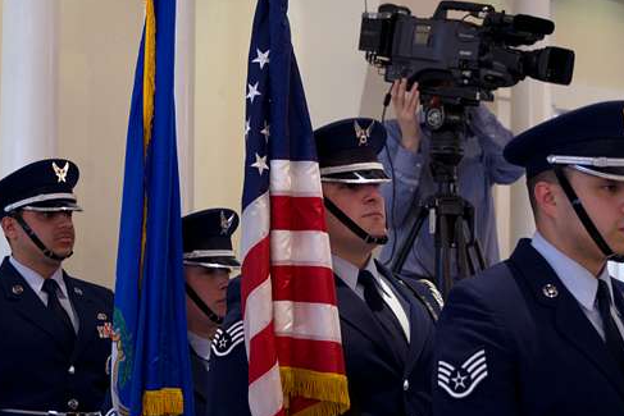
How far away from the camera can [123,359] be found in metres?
3.00

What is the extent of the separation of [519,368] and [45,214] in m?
2.03

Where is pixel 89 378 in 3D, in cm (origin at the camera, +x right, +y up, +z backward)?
(-67, -51, -355)

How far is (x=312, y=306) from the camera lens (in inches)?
100

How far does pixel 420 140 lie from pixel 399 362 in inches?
68.8

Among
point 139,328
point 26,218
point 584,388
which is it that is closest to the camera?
point 584,388

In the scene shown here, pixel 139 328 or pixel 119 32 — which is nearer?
pixel 139 328

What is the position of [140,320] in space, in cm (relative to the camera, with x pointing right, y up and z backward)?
(-43, -29, -300)

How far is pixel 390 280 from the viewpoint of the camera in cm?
273

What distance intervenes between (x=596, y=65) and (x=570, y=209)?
5.53 meters

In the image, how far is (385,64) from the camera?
13.8 ft

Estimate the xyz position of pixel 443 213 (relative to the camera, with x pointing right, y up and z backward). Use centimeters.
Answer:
(44, -2, -393)

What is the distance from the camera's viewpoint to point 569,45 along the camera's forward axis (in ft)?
23.8

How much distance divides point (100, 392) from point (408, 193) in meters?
1.27

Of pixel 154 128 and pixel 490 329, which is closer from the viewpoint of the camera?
pixel 490 329

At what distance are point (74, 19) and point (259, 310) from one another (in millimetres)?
3253

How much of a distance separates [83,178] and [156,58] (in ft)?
7.51

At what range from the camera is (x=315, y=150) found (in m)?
2.72

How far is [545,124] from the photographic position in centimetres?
215

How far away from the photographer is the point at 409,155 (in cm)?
410

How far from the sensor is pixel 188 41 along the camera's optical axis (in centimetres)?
470

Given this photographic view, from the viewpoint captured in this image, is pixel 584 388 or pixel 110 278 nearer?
pixel 584 388

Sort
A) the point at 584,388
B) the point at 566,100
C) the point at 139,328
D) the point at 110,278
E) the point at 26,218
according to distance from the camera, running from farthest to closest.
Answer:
the point at 566,100, the point at 110,278, the point at 26,218, the point at 139,328, the point at 584,388
